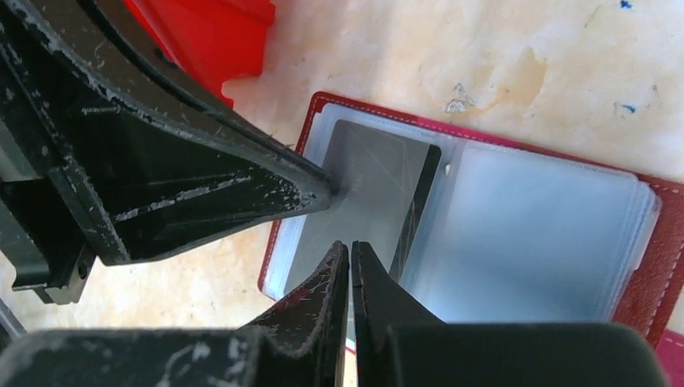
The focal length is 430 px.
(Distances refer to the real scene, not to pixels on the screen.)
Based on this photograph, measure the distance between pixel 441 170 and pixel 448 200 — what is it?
1.2 centimetres

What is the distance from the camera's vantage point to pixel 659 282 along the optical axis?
119 millimetres

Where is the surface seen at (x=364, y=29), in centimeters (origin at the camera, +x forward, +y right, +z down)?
(19.6, 1.1, -7.6)

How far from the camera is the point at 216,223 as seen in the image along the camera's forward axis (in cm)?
17.2

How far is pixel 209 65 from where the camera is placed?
0.671ft

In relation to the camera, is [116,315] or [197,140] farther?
[116,315]

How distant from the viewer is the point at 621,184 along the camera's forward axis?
0.400 feet

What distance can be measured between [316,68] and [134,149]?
100 millimetres

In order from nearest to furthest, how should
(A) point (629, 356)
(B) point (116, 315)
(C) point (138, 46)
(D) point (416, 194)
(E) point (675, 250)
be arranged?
(A) point (629, 356) < (E) point (675, 250) < (C) point (138, 46) < (D) point (416, 194) < (B) point (116, 315)

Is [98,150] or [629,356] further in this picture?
[98,150]

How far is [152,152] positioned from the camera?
0.482 ft

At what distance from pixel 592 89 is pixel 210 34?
164 mm

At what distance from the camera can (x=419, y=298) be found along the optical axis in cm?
16.0

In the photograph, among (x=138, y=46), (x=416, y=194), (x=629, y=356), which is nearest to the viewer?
(x=629, y=356)

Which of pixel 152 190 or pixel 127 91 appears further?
pixel 152 190

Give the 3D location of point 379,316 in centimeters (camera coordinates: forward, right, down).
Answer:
(8.2, 0.7, 2.4)

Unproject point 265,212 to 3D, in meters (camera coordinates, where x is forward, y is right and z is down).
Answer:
(0.174, -0.030, 0.008)

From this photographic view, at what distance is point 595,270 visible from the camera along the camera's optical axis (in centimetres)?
12.4

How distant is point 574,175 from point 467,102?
0.050 metres

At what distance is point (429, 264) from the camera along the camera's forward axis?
0.159 m

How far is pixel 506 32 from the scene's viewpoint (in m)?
0.155

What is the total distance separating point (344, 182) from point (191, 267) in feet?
0.430

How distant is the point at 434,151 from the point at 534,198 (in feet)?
0.133
